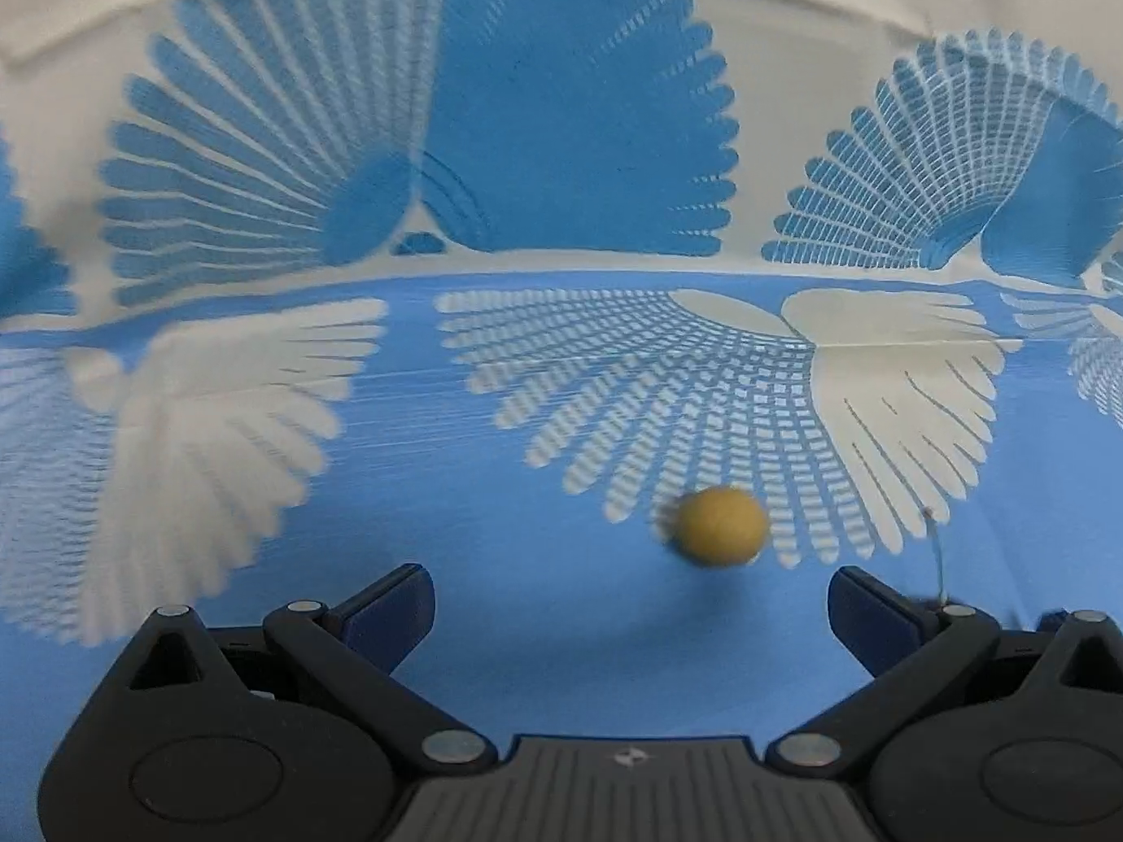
Ignore everything else; how wide is the small round yellow fruit?
30 millimeters

From this vantage point, how far off is the small round yellow fruit?
186 millimeters

Find the depth of the blue patterned cloth.
174 millimeters

